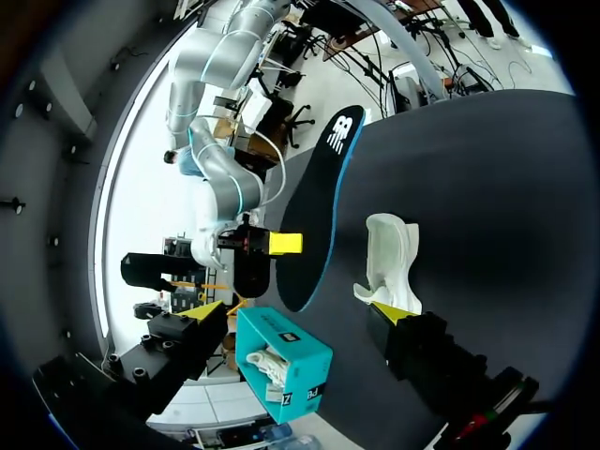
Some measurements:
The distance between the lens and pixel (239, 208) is 45.1 centimeters.
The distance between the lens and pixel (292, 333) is 58.9 centimeters.
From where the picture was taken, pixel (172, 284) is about 173.0 centimeters away.
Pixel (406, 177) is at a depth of 40.6 centimeters.
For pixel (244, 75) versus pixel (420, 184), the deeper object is pixel (420, 184).
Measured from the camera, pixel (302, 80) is 267.6 centimeters away.
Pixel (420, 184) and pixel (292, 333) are 57.2 centimeters apart.
